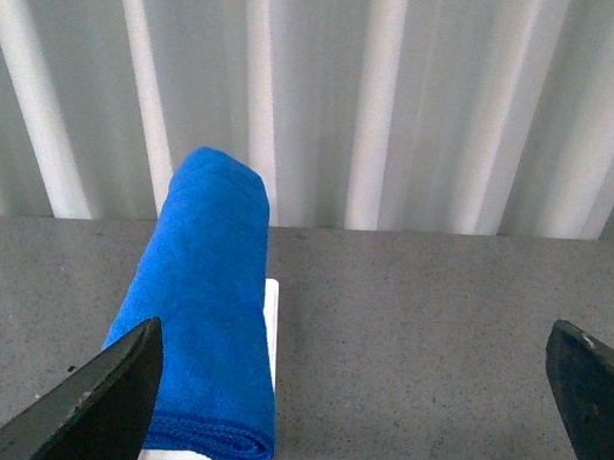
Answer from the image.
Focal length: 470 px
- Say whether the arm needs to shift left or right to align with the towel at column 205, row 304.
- Left, that's it.
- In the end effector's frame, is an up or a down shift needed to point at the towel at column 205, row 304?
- It's down in the gripper's frame.
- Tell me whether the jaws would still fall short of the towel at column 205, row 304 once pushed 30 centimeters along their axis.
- No
